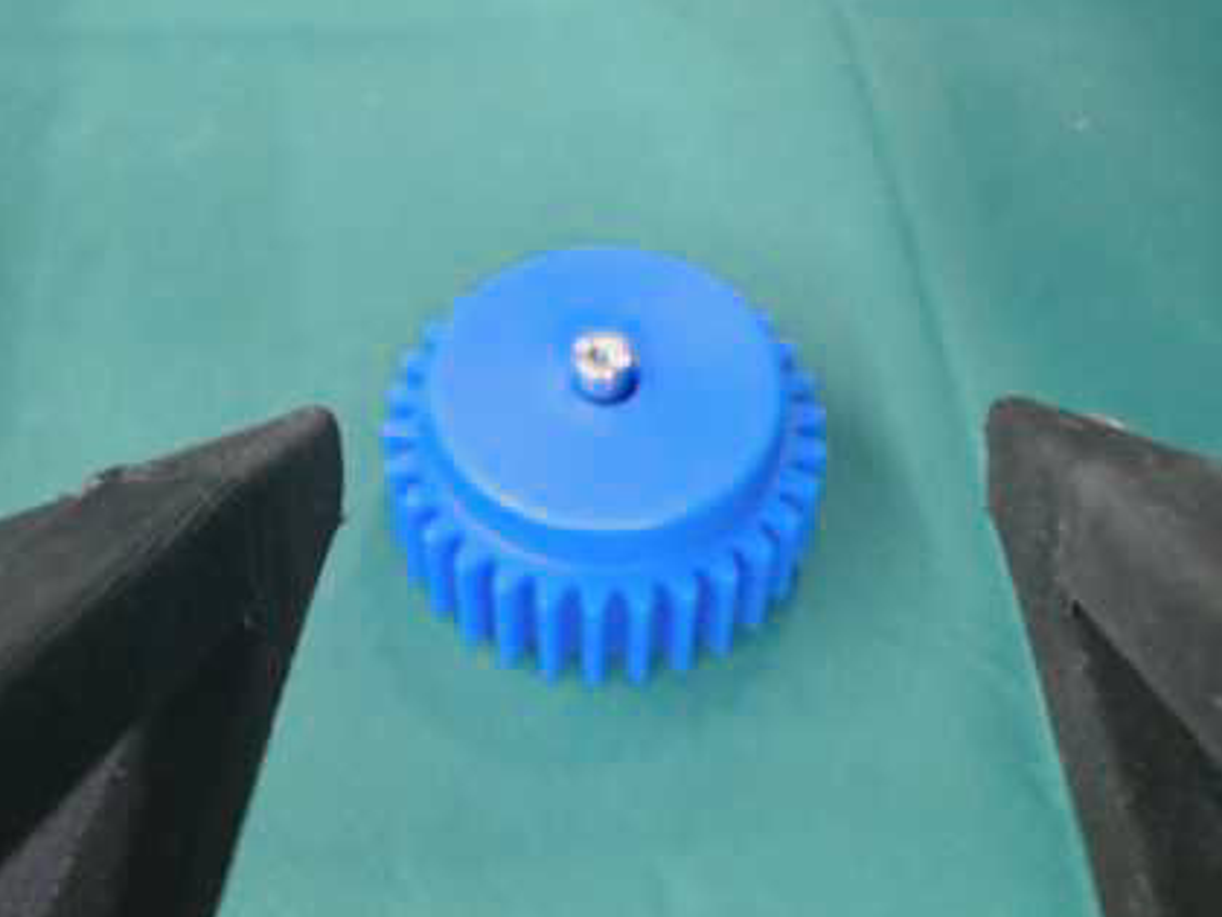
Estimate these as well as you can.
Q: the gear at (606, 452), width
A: 9.0 cm
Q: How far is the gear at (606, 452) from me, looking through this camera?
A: The depth is 37.0 cm.
